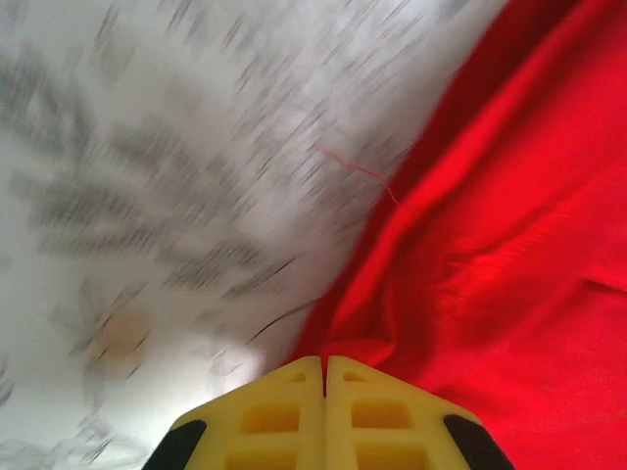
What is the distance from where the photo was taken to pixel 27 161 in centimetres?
8.3

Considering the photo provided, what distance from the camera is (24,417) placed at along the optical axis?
0.09m

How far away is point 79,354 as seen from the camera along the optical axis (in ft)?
0.30

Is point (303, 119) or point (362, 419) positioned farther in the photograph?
point (303, 119)

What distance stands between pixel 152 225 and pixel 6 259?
1.22 inches

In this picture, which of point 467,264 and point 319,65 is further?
point 467,264

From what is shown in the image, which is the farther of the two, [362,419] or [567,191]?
[567,191]

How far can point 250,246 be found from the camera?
0.11m

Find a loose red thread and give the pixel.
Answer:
(358,168)

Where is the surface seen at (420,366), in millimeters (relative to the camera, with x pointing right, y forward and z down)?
(35, 127, 44)

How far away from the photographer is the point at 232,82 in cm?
10.1

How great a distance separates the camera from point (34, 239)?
3.36 inches

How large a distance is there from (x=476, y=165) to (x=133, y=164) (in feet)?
0.35

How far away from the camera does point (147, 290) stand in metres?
0.10

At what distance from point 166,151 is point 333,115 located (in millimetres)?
50

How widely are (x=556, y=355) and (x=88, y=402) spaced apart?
0.16 m

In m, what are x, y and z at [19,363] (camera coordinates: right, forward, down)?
(-0.068, 0.087, 0.029)

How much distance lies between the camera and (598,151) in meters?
0.14
